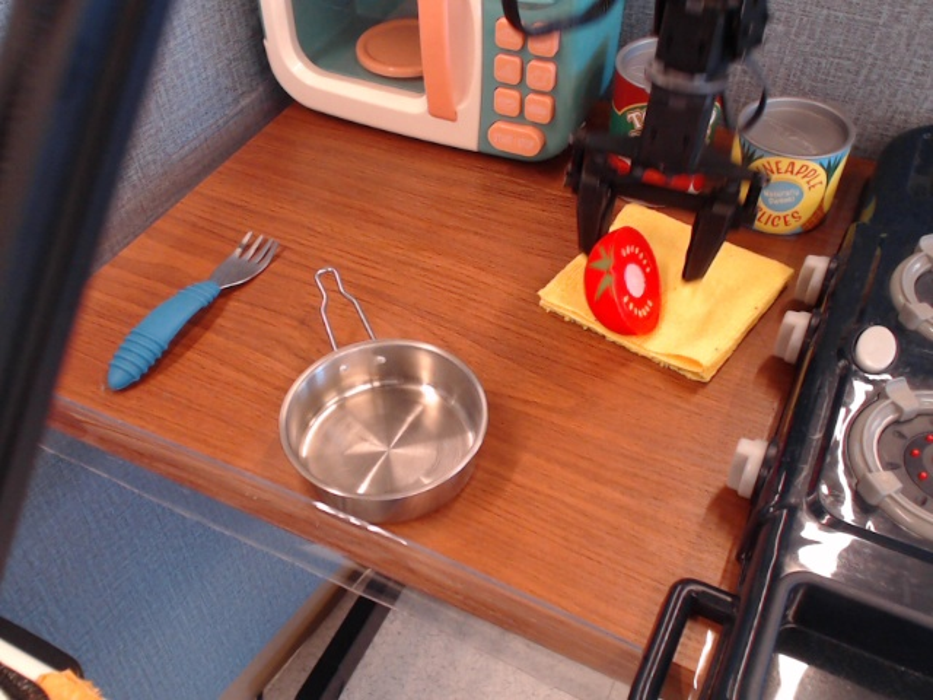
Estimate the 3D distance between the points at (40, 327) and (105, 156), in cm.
3.5
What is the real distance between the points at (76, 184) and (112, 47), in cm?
2.6
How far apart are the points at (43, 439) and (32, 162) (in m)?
0.06
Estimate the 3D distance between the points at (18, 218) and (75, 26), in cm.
3.5
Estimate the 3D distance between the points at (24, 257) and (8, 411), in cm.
3.2
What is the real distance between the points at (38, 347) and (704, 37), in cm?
33.3
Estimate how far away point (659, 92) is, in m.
0.43
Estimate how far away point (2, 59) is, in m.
0.16
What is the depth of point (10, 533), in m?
0.19
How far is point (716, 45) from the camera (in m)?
0.41
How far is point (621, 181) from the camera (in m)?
0.47
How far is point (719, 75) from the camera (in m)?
0.42
